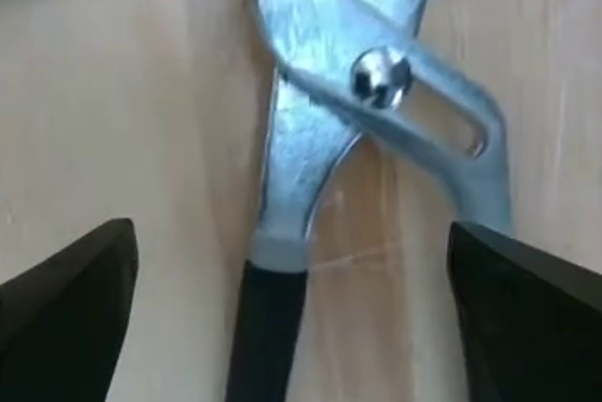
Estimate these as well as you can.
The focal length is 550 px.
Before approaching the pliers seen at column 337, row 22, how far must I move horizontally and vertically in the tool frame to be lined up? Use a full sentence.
It's 0.3 in to the right and 1.6 in up in the gripper's frame.
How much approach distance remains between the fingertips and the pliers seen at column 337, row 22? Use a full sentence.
Moving straight along its axis, the tool tip reaches the level of the pliers seen at column 337, row 22 after 0.6 in.
